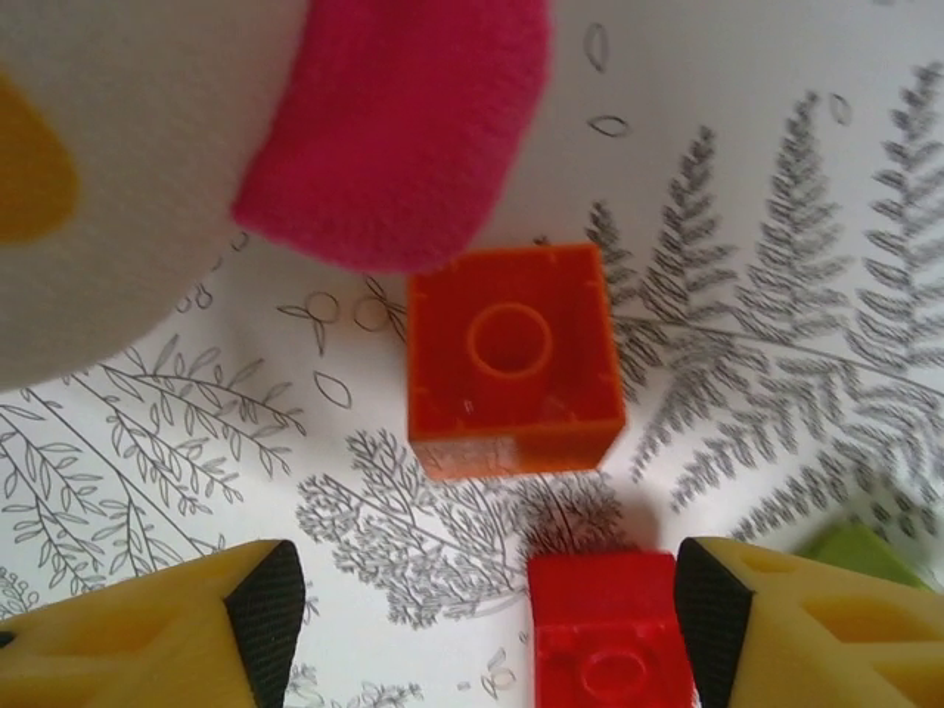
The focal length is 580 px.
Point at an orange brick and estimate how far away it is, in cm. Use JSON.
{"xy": [514, 362], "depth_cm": 9.3}
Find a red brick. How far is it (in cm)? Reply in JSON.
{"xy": [608, 642], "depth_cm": 10.7}
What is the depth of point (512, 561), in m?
0.13
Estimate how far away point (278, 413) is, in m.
0.12
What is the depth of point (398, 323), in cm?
10.9
